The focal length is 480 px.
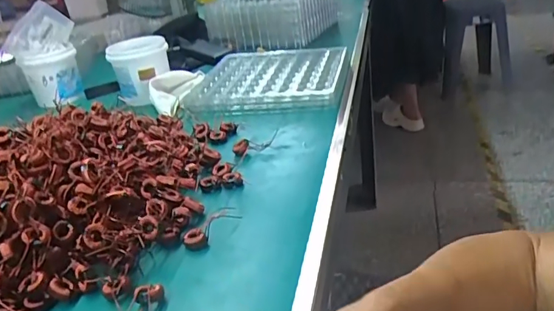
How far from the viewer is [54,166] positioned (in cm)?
56.2

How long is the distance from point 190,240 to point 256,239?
73mm

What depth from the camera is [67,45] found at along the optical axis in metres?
1.01

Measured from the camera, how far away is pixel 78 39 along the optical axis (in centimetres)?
140.3

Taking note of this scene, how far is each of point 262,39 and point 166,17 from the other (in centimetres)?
40.4

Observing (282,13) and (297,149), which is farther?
(282,13)

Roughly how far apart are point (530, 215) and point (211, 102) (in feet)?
4.30

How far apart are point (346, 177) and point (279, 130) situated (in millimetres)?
863

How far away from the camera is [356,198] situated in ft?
5.44

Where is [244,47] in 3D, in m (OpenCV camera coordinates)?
(-0.084, -0.279, 1.230)

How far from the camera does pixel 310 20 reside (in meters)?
1.17

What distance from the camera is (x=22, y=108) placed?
107.4 centimetres

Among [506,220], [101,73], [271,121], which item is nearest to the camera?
[271,121]

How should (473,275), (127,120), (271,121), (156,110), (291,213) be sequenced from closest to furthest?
(473,275)
(291,213)
(127,120)
(271,121)
(156,110)

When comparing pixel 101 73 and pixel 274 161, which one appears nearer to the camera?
pixel 274 161

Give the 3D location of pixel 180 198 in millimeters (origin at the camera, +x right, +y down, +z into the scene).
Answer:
(-118, 52, 582)

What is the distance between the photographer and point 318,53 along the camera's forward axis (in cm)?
102.3

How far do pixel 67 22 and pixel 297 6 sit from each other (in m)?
0.50

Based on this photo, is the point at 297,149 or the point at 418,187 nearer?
the point at 297,149

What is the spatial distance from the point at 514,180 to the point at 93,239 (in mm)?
1796

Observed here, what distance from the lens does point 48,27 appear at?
98.0 centimetres

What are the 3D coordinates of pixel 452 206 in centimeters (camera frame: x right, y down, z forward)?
(64.3, 18.5, 174.6)

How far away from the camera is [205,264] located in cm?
50.6
